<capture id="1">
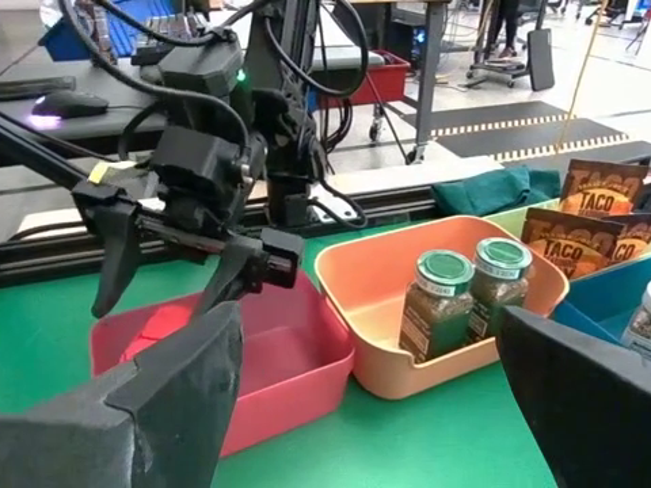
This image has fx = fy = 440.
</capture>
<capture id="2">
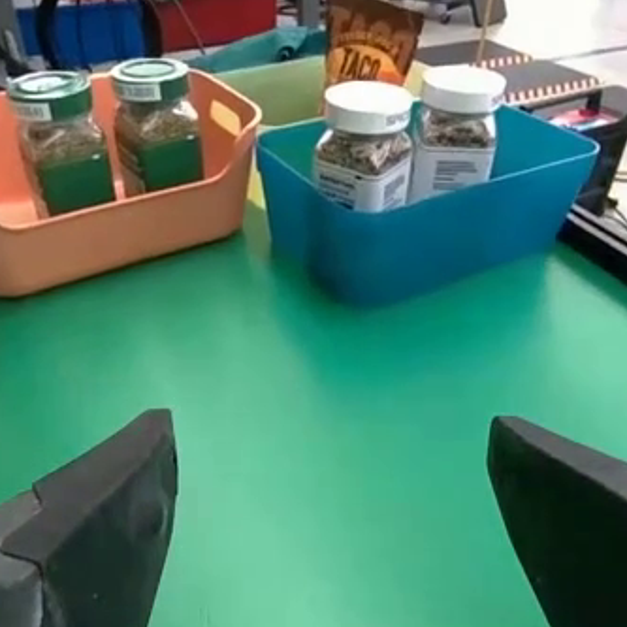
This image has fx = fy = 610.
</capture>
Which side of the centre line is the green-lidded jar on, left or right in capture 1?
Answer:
right
